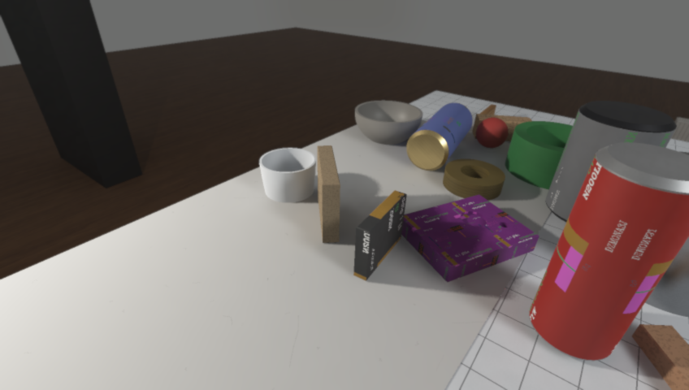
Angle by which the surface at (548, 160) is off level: 90 degrees
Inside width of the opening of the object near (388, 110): 3.5in
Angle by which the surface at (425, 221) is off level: 0 degrees
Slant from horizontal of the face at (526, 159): 90 degrees
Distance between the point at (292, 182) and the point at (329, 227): 3.0in
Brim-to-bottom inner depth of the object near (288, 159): 1.3in
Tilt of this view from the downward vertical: 58 degrees
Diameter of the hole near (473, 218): 1.0in
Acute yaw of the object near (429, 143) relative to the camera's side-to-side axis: 61 degrees
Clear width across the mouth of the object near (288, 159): 2.2in
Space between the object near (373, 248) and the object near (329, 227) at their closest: 1.3in
